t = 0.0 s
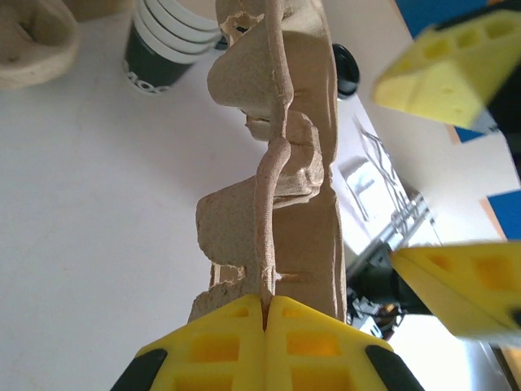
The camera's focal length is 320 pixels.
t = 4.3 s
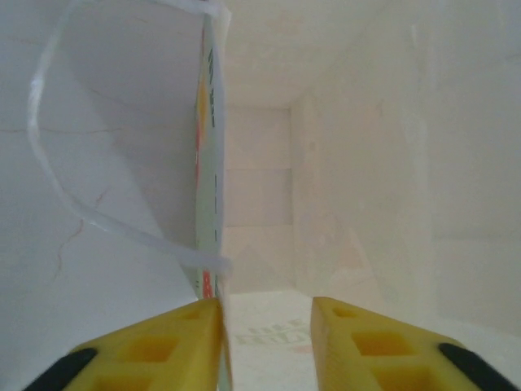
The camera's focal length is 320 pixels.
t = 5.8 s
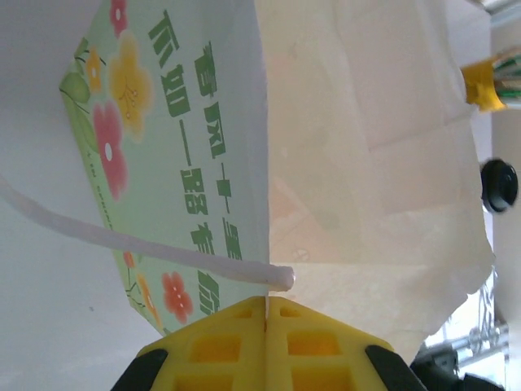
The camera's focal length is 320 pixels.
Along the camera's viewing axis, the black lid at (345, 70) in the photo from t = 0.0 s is 46.5 cm out.
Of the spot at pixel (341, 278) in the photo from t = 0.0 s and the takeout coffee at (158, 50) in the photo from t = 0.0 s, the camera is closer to the spot at pixel (341, 278) in the photo from t = 0.0 s.
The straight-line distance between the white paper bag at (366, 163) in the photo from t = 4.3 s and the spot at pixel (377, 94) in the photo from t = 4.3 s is 4.7 cm.
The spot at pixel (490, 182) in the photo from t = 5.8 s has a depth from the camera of 50.9 cm.
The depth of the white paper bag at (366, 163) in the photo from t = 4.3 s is 22.7 cm.
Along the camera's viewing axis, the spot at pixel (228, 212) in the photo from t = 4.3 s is 34.9 cm out.
